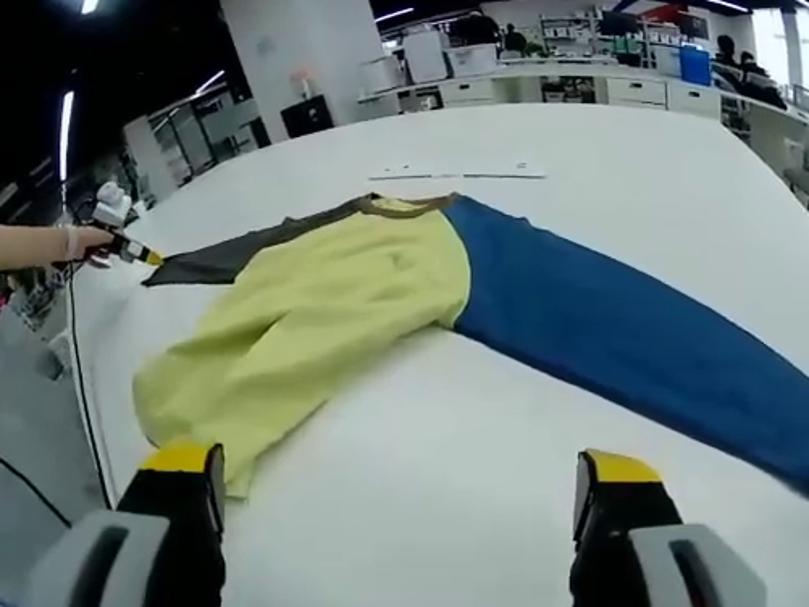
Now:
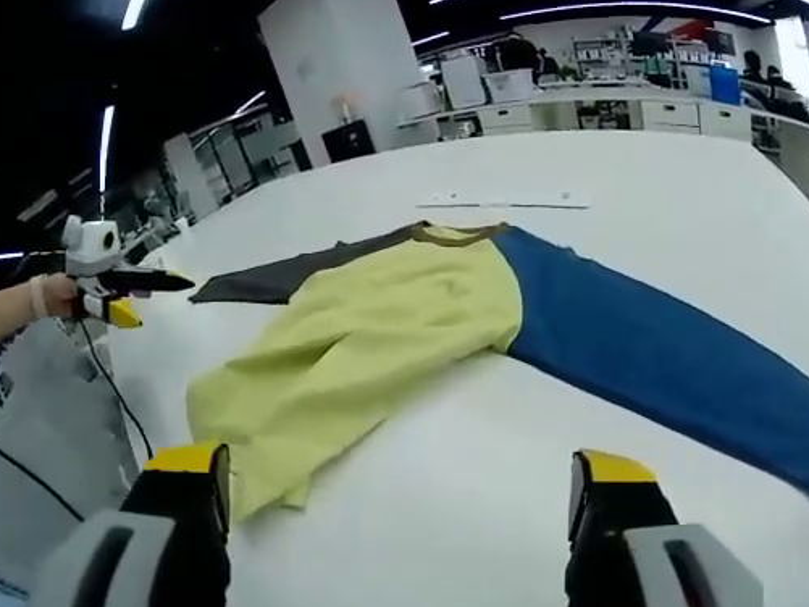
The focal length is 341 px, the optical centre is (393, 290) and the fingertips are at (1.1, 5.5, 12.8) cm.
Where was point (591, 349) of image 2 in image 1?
[543, 324]
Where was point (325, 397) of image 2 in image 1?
[266, 379]
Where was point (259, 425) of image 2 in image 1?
[201, 411]
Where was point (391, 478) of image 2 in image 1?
[339, 463]
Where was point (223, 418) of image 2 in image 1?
[168, 406]
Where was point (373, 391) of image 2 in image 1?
[315, 371]
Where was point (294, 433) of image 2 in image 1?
[236, 418]
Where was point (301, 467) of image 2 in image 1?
[243, 453]
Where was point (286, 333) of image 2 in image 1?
[229, 313]
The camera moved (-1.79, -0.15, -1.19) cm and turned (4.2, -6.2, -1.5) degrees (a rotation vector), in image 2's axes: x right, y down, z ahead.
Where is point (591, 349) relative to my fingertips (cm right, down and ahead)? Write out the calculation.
Match in image 1: (543, 324)
Lens distortion: too large to triangulate
Depth by eye ≈ 21.4 cm
Right of the camera ≈ 14.3 cm
Down from the camera ≈ 4.3 cm
Offset = (right, down, depth) − fingertips = (14.3, 4.3, 21.4) − (1.1, 5.5, 12.8) = (13.2, -1.2, 8.6) cm
Between the fingers? no
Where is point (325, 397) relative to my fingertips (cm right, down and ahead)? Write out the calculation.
Match in image 1: (266, 379)
Lens distortion: too large to triangulate
Depth by eye ≈ 23.0 cm
Right of the camera ≈ -4.8 cm
Down from the camera ≈ 7.6 cm
Offset = (right, down, depth) − fingertips = (-4.8, 7.6, 23.0) − (1.1, 5.5, 12.8) = (-5.9, 2.1, 10.2) cm
Between the fingers? no
